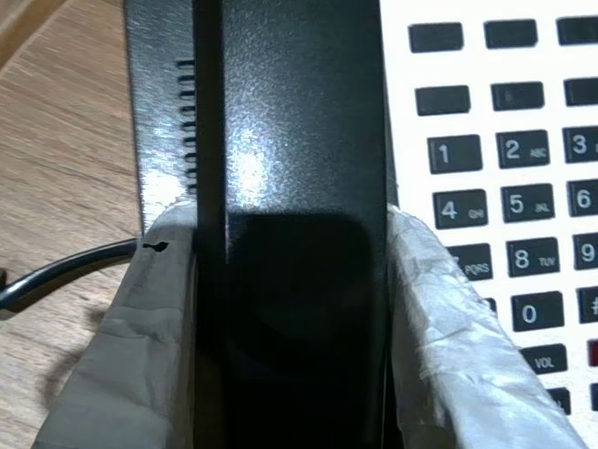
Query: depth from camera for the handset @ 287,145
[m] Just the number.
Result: 0.094
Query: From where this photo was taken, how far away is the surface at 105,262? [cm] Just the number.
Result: 17.5
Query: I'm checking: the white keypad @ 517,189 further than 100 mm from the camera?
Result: yes
